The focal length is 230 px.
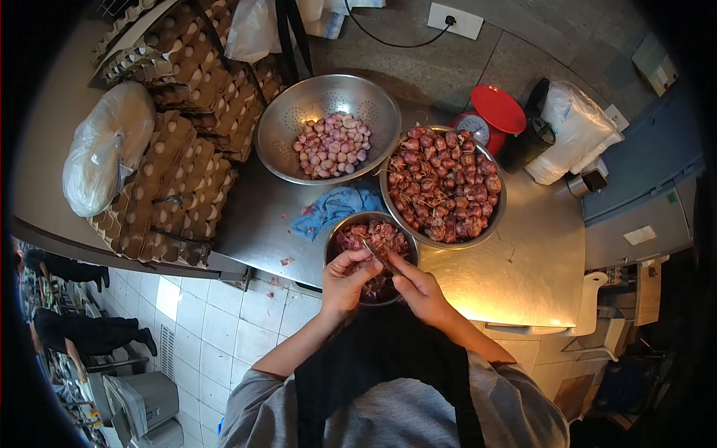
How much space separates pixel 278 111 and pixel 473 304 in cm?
69.8

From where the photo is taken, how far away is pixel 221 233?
0.547 metres

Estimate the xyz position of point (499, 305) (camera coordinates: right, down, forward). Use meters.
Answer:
(0.359, 0.198, 0.498)

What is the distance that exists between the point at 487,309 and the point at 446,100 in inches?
23.95

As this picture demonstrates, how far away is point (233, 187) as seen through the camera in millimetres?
573

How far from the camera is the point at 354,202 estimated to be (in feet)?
1.727

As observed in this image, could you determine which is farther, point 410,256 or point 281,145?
point 281,145

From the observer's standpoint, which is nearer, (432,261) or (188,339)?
(432,261)

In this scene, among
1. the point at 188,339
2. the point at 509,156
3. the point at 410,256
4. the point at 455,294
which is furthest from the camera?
the point at 188,339

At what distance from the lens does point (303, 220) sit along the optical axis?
1.761ft

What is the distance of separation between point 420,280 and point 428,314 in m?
0.050

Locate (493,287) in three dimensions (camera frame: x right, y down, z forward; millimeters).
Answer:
(335, 149, 506)

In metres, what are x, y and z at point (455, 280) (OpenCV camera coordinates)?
(0.225, 0.123, 0.514)

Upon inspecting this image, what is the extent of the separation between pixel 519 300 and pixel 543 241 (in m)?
0.197

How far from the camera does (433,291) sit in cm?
30.8

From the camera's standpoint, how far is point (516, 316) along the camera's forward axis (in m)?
0.492

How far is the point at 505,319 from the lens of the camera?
49.2 cm

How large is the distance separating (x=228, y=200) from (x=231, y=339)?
1.226 m

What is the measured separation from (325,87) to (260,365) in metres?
0.653

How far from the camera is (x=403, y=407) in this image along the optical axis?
18.4 centimetres

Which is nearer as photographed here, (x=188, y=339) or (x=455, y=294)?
(x=455, y=294)

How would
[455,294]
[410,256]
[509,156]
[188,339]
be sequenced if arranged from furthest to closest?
[188,339] → [509,156] → [455,294] → [410,256]

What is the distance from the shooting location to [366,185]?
0.546 meters
